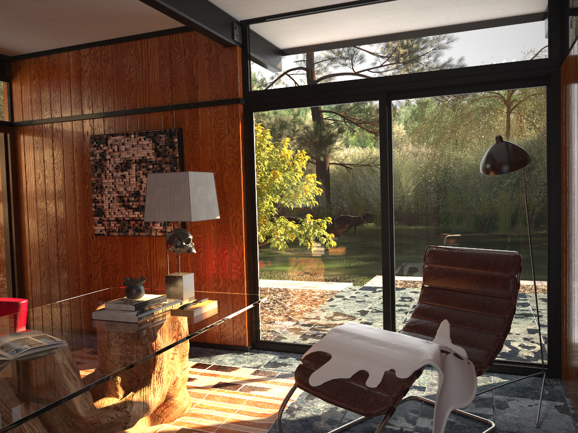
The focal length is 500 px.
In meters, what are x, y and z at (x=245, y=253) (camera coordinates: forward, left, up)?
(3.91, 0.34, -0.29)

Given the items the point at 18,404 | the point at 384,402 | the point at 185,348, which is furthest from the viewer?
the point at 185,348

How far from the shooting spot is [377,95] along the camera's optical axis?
11.6ft

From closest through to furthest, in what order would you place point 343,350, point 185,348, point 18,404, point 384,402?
point 18,404, point 384,402, point 343,350, point 185,348

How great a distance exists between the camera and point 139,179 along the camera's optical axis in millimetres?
4129

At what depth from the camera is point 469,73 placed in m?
3.28

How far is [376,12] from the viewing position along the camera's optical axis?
138 inches

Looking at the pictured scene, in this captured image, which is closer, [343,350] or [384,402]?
[384,402]

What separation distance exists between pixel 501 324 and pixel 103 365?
1939mm

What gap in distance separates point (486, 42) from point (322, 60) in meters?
1.12

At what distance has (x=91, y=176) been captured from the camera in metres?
4.31

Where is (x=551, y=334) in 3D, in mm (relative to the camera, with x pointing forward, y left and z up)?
(3197, -1674, -752)

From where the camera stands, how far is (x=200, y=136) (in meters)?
3.98

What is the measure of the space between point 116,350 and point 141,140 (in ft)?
8.17

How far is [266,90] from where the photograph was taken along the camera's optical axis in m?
3.82

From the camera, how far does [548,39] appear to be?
10.2 feet

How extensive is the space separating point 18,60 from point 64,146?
0.97 meters

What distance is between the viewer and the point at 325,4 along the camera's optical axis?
3582 millimetres

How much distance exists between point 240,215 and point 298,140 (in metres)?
0.73

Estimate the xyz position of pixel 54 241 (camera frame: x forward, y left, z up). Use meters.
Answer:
(4.60, 2.16, -0.23)

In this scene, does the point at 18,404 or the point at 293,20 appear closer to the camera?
the point at 18,404

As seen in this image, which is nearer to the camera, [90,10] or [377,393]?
[377,393]

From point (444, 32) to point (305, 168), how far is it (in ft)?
4.36
